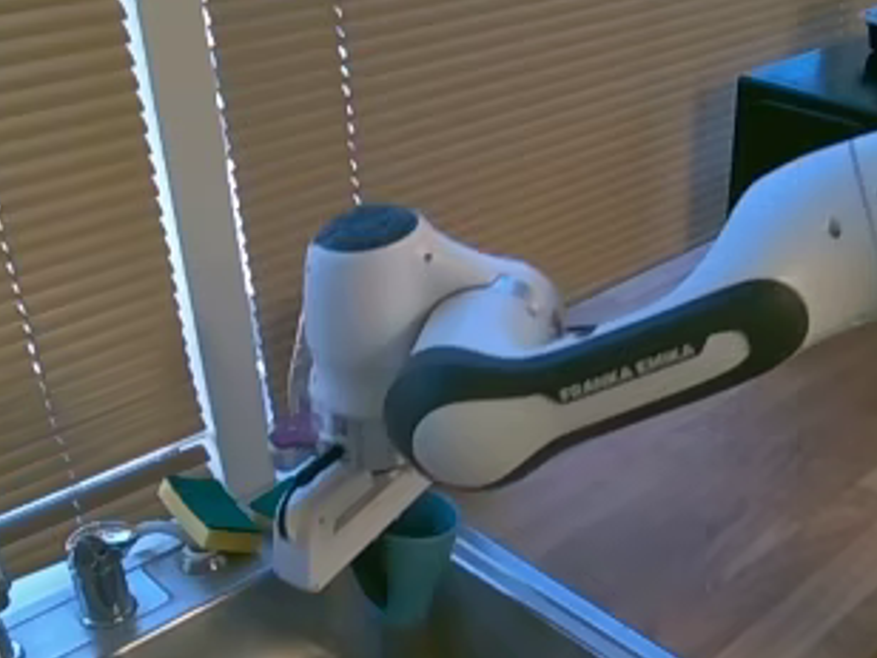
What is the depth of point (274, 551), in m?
0.826
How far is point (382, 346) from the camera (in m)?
0.766
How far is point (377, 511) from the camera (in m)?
0.874
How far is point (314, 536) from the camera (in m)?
0.807
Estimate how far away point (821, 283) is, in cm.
67.3
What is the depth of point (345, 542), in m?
0.849
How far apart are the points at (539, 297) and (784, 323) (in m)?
0.179
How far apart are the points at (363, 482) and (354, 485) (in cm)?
1.2
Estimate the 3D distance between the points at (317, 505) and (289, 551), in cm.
4.5
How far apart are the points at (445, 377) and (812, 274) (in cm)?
22.4
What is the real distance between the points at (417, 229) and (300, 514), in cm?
21.5
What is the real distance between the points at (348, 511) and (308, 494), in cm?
4.6
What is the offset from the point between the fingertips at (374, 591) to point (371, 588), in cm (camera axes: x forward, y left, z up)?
-1.7, 0.0, 0.5
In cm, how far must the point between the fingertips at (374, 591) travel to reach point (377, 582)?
3.1
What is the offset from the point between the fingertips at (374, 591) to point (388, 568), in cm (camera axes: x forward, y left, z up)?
-1.9, -1.4, 2.2
